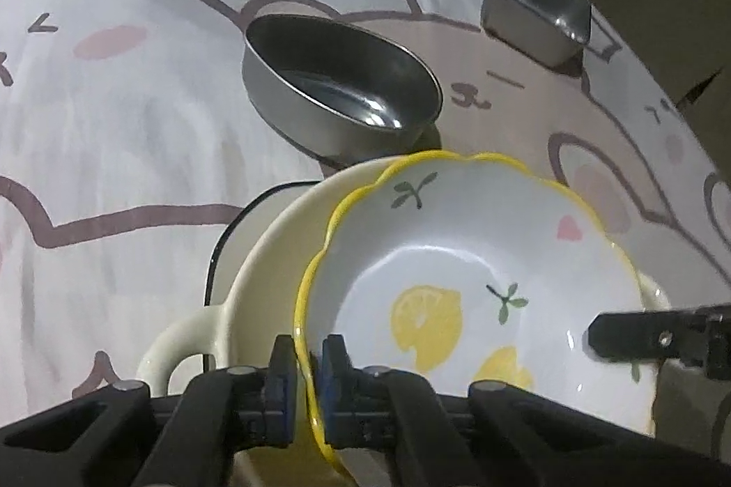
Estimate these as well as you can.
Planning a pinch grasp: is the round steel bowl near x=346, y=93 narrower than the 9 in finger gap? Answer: Yes
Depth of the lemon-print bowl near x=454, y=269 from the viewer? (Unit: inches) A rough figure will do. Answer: 7 in
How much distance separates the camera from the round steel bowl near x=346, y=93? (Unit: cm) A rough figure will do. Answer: 33 cm
